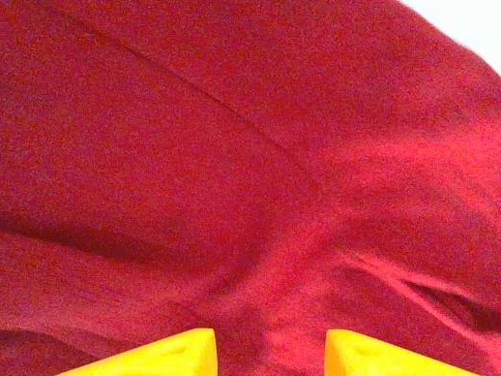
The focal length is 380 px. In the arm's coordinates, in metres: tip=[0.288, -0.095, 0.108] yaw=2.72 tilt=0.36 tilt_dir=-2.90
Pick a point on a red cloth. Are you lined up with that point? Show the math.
Red cloth: pixel (270, 173)
Where the gripper would land: (218, 239)
Error right in the image ≈ 0.026 m
Error up in the image ≈ 0.030 m
Image right, in the arm's axes = (cos(yaw), sin(yaw)) = (cos(2.72), sin(2.72)) = (-0.912, 0.409)
Image up, in the arm's axes = (-sin(yaw), cos(yaw)) = (-0.409, -0.912)
Move = error right · image right + error up · image up = 0.026 · (-0.912, 0.409) + 0.030 · (-0.409, -0.912) = (-0.036, -0.017) m
Goal = tip + move = (0.288, -0.095) + (-0.036, -0.017) = (0.252, -0.112) m
Distance to move = √((-0.036)² + (-0.017)²) = 0.040 m
Lined up (within 0.02 m)? 0.040 ≥ 0.02, so no
